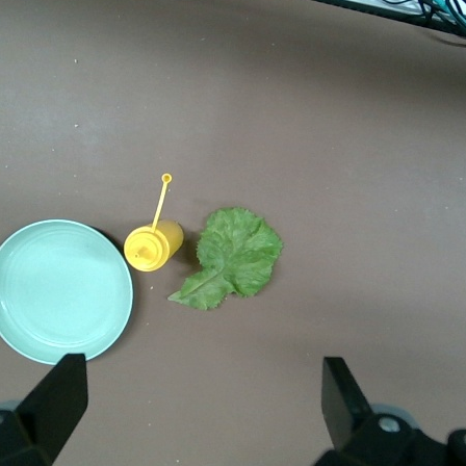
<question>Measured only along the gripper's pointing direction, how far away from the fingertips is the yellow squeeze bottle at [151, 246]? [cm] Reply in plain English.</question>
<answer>The forward distance from the fingertips along the gripper's axis to the yellow squeeze bottle at [151, 246] is 24.9cm.</answer>
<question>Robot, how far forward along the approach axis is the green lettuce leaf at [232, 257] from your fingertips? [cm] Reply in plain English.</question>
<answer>The fingertips would draw level with the green lettuce leaf at [232, 257] after a forward move of 38.3cm.</answer>
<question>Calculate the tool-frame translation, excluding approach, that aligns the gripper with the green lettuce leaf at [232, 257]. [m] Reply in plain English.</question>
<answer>The in-plane displacement from the gripper axis to the green lettuce leaf at [232, 257] amounts to 0.011m to the right and 0.036m down.</answer>
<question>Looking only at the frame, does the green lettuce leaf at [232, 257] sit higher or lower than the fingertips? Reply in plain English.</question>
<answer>The green lettuce leaf at [232, 257] is higher in the frame.</answer>
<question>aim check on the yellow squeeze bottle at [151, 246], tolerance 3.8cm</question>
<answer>No.</answer>
